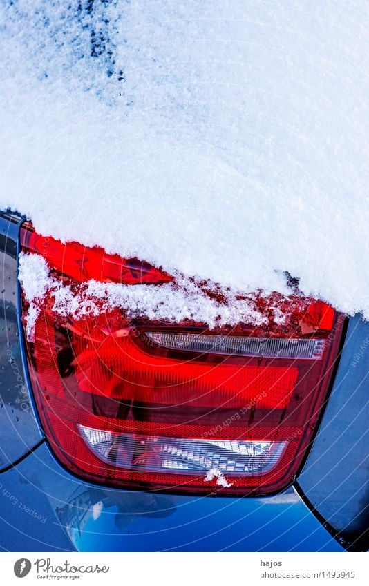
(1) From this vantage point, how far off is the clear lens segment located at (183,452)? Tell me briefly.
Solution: About 67.3 cm.
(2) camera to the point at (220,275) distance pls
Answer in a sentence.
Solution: Its depth is about 68.3 cm.
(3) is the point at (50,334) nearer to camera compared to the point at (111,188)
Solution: yes
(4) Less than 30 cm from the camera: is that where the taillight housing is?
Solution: no
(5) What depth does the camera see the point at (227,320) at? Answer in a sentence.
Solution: The point at (227,320) sits about 63.2 cm away.
